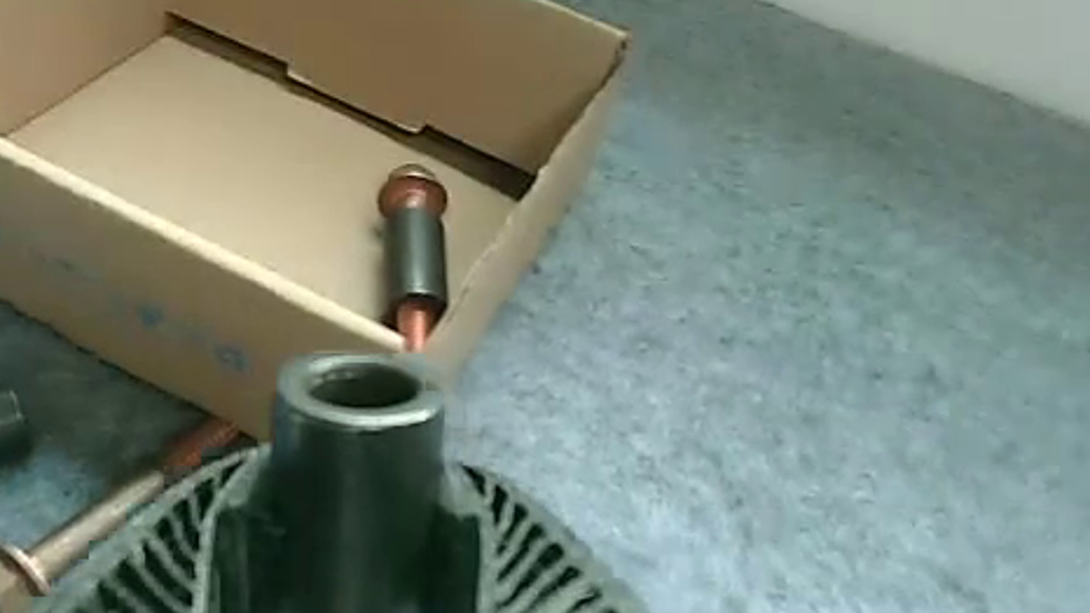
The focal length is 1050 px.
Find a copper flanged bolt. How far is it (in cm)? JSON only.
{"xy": [412, 197], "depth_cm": 29.8}
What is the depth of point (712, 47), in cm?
41.3
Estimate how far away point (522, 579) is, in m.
0.100
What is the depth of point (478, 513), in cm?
10.9
